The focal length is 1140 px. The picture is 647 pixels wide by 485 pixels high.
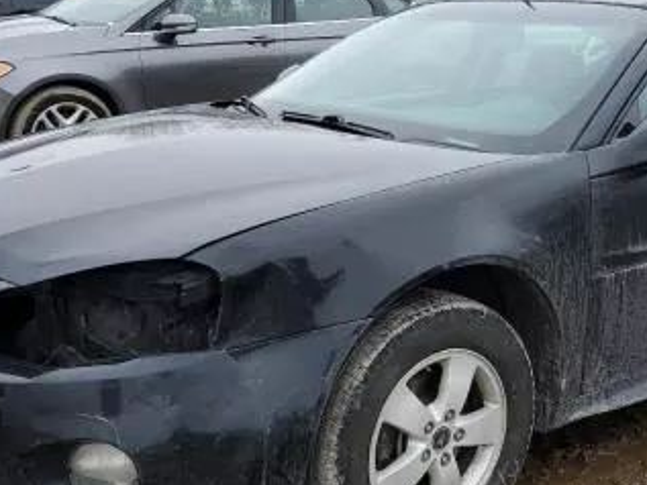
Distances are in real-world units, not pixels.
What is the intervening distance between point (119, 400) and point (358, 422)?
0.58 m

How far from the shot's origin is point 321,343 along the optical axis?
2.69 meters

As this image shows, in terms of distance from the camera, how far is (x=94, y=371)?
8.38ft

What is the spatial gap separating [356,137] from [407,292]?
71cm

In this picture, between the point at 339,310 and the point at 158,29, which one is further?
the point at 158,29

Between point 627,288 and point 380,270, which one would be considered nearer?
point 380,270

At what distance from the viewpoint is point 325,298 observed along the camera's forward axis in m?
2.72

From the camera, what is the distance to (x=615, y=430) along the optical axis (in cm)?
388

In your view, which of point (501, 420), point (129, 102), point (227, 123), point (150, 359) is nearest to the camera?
point (150, 359)

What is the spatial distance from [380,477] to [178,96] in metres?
5.38

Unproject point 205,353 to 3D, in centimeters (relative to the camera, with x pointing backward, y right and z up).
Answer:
(-259, -26, -25)

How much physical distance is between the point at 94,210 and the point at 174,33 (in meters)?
5.12

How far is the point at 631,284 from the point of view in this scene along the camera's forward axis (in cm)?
335

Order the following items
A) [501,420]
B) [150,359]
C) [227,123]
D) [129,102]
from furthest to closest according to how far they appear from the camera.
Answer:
[129,102] > [227,123] > [501,420] > [150,359]

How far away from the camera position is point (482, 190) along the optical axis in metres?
3.05

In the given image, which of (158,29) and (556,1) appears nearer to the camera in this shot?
(556,1)

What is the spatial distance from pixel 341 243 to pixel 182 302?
42cm

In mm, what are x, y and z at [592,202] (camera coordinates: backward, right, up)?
(-3224, 776, 115)

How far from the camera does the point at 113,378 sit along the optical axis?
8.35ft

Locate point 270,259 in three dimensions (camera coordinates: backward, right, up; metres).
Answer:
(-2.67, -0.12, -0.04)

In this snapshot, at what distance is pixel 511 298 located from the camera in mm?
3185

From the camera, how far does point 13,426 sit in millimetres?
2559

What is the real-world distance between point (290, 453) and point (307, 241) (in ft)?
1.64
